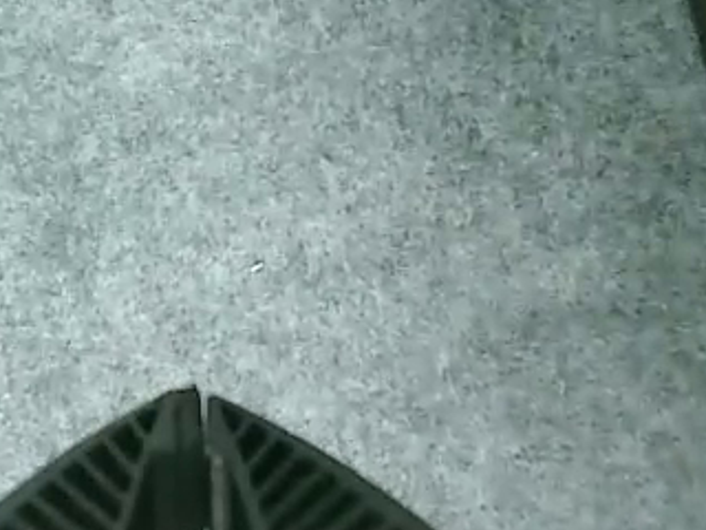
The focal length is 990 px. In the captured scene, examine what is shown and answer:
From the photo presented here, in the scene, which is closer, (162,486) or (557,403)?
(162,486)

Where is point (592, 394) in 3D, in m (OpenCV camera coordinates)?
(0.062, 0.034, 0.268)

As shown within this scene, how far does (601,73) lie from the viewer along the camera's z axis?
263 millimetres

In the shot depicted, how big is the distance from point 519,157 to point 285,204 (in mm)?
62

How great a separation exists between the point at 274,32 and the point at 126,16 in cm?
4.1

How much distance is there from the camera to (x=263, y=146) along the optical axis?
265 mm

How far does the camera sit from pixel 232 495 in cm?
11.6

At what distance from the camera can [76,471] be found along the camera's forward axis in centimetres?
11.2

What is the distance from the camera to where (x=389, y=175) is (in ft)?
0.867

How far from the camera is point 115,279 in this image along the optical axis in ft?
0.878

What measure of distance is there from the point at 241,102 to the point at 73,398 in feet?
0.307

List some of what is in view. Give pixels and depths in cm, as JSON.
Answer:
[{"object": "table", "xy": [5, 45], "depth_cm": 26.4}]

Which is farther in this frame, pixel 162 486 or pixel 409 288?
pixel 409 288

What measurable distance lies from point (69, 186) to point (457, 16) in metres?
0.113

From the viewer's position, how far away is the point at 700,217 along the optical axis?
10.41 inches

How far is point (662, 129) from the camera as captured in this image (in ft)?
0.863

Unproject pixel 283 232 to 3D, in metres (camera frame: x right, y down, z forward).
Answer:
(-0.019, -0.009, 0.266)
